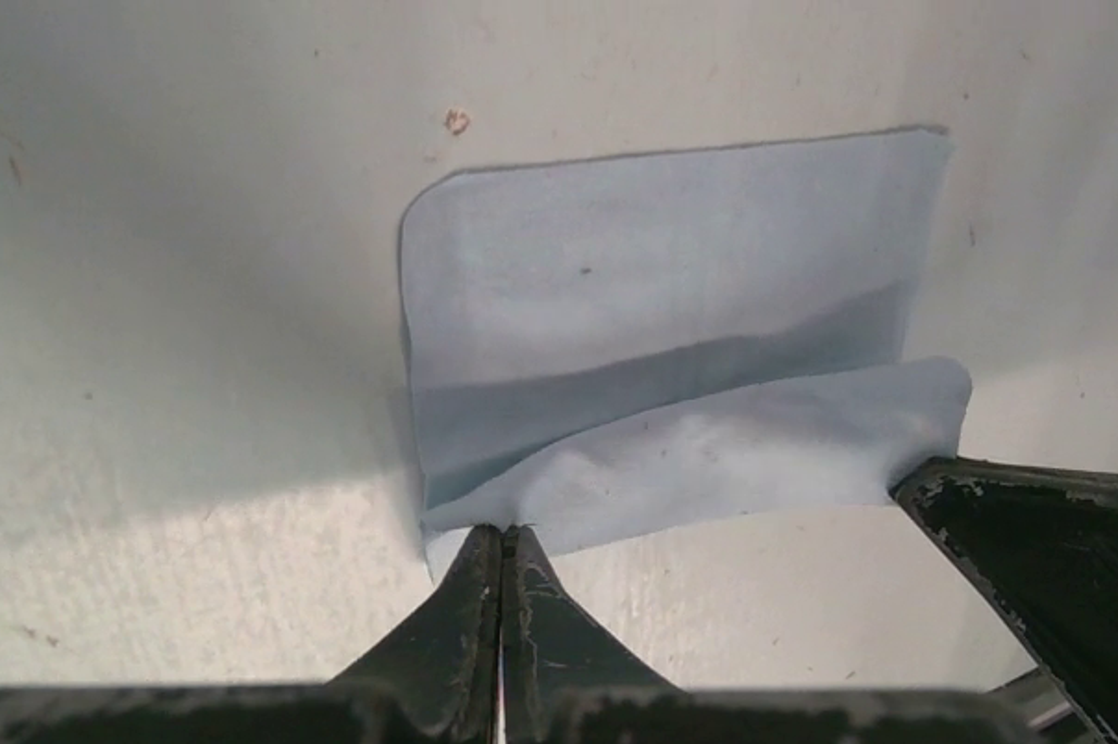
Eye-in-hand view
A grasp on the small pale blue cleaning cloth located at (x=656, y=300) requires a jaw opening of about 78 mm.
